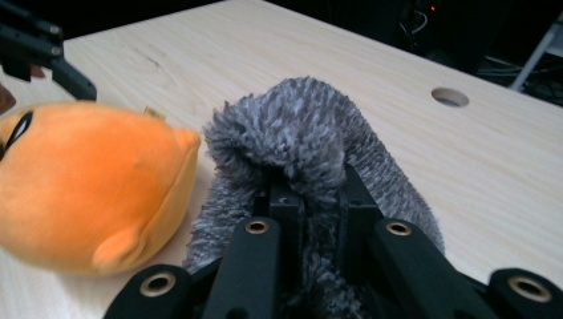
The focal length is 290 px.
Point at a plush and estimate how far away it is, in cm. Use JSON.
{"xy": [98, 162], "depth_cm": 17.2}
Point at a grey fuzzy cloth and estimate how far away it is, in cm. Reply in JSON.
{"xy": [296, 129], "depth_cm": 8.2}
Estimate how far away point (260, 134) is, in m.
0.081
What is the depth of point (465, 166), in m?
0.300
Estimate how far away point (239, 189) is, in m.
0.089
